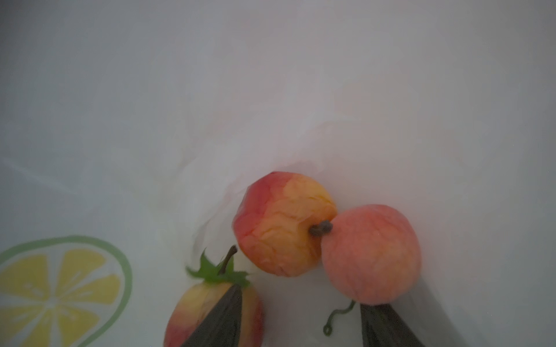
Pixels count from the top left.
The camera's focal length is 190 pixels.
Query: Is the surface at (404,49) located more distant from the camera compared to the surface at (457,112)? Write 1 for yes and 0 for no.
Result: 1
Query: Is the surface at (495,195) located more distant from the camera compared to the surface at (376,61)? Write 1 for yes and 0 for no.
Result: 0
Query: Is the surface at (300,118) located more distant from the camera compared to the surface at (307,204)? Write 1 for yes and 0 for no.
Result: 1
